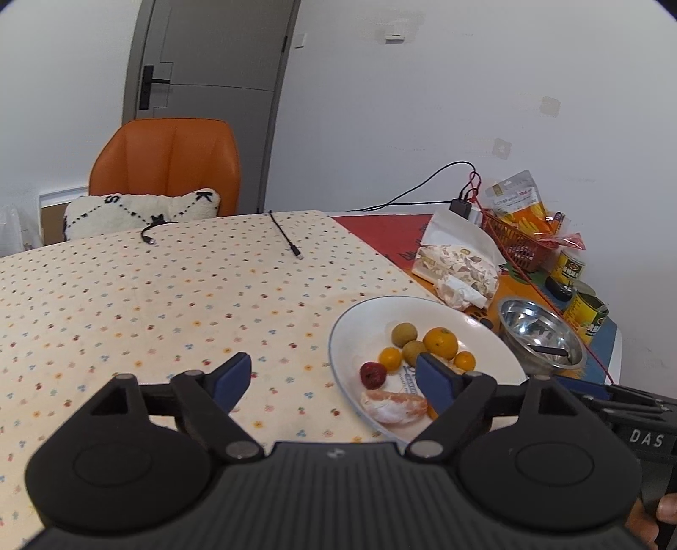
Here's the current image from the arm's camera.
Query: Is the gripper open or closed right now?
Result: It's open.
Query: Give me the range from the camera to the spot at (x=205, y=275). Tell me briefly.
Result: Maybe 15.0 inches.
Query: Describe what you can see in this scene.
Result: A table with a small dotted floral print fills much of the view, with a large white dish of fruit on it and some black cables near its far edge. To the right are a metal bowl, a basket with packets in it, some tissues and cans. Behind the table are an orange-brown chair with a pale cushion, a grey door and a plain white wall.
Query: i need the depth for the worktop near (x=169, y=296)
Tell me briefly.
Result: 13.0 inches.
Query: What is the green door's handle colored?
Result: The door is grey, and its handle is black.
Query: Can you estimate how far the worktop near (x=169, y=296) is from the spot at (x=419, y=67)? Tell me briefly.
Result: Around 41.3 inches.
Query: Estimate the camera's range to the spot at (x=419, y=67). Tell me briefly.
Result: 34.3 inches.
